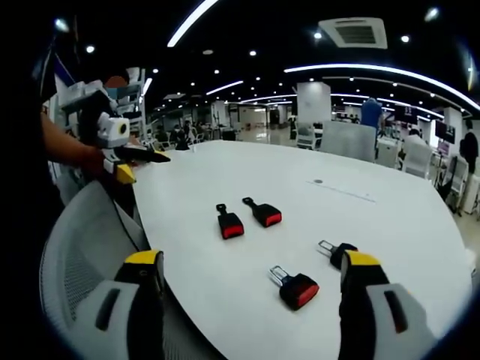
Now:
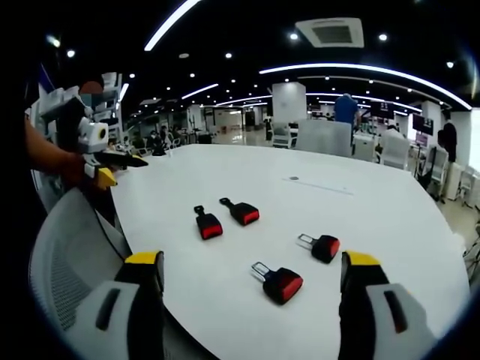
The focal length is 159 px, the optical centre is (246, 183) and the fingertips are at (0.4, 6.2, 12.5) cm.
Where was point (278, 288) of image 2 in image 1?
[295, 294]
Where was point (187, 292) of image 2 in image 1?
[202, 291]
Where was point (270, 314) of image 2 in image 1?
[283, 319]
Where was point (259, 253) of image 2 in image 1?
[279, 257]
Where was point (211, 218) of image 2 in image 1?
[233, 218]
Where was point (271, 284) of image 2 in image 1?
[287, 290]
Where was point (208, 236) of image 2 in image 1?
[228, 236]
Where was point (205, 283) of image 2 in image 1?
[221, 283]
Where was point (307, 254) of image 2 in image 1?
[325, 261]
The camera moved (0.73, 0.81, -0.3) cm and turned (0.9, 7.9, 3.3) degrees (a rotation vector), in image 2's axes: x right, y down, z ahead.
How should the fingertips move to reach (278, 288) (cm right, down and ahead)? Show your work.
Match in image 1: (295, 294)
Lens distortion: too large to triangulate
Depth by eye ~ 18.9 cm
Right of the camera ~ 4.6 cm
Down from the camera ~ 15.0 cm
From the fingertips = (right, down, depth) - fingertips = (4.6, 15.0, 18.9) - (0.4, 6.2, 12.5) = (4.2, 8.8, 6.4) cm
Between the fingers? no
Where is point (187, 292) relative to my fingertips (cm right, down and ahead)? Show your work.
Match in image 1: (202, 291)
Lens distortion: too large to triangulate
Depth by eye ~ 20.4 cm
Right of the camera ~ -9.8 cm
Down from the camera ~ 18.0 cm
From the fingertips = (right, down, depth) - fingertips = (-9.8, 18.0, 20.4) - (0.4, 6.2, 12.5) = (-10.2, 11.8, 7.9) cm
Between the fingers? no
